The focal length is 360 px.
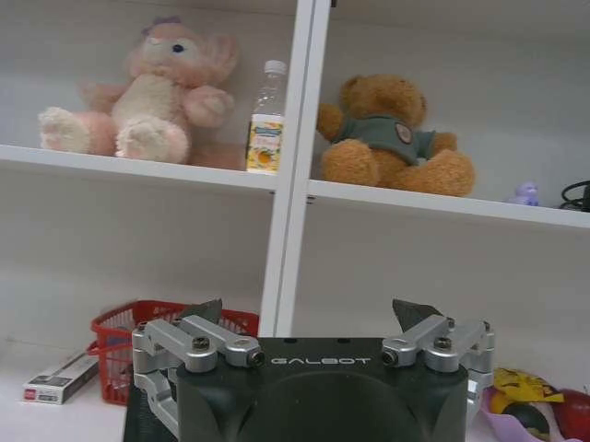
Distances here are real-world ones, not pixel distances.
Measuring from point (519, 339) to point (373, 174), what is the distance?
1.526 ft

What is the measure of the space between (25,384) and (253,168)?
0.442 m

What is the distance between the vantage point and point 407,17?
622mm

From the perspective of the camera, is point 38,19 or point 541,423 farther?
point 38,19

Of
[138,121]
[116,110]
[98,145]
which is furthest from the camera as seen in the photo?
[116,110]

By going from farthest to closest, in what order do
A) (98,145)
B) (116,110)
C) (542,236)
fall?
(542,236), (116,110), (98,145)

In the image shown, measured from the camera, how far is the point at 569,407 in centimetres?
53.5

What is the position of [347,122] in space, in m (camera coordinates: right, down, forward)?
(0.088, -0.161, 0.566)

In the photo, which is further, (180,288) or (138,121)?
(180,288)

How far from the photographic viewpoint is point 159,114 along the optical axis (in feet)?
1.757

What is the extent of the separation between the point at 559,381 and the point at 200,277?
0.687m

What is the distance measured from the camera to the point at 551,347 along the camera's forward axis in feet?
2.147

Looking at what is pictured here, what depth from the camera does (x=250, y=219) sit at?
67.1 centimetres

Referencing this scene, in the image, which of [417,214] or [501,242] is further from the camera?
[501,242]

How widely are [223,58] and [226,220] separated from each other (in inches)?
11.01

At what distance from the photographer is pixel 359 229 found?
0.665 meters

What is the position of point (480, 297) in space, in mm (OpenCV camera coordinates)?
(348, 136, 659)

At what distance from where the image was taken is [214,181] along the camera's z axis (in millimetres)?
434

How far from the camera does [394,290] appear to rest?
66.5cm

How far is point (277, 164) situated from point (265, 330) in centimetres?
20.6

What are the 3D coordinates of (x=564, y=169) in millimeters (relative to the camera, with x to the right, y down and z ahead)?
(499, -99, 653)

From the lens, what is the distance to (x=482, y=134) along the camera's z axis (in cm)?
65.6

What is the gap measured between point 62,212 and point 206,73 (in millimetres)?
387
